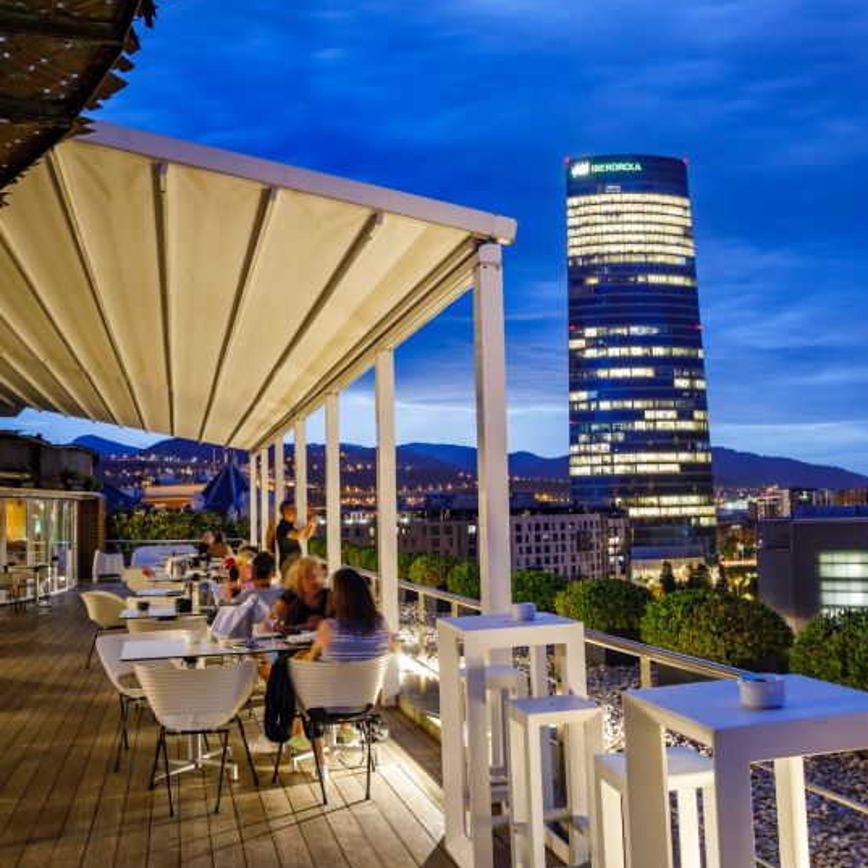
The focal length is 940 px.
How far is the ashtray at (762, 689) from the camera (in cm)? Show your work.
Endpoints: (738, 691), (785, 691)
True span: about 10.6 cm
Apparent span = 785 - 738 = 47 px
Depth = focal length * true span / apparent span = 940 * 10.6 / 47 = 212.0 cm
